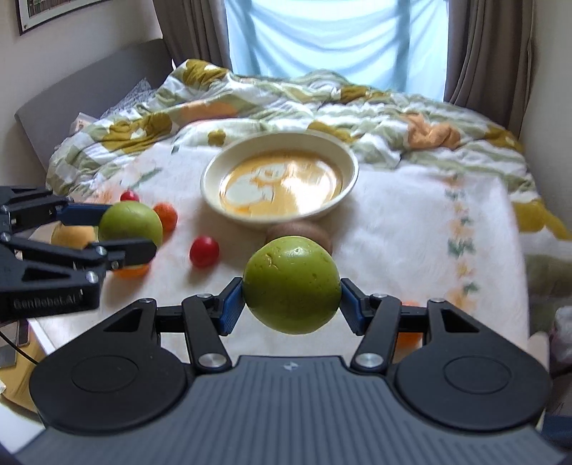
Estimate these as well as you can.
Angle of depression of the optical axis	48 deg
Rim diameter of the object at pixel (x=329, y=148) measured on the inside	17.8 cm
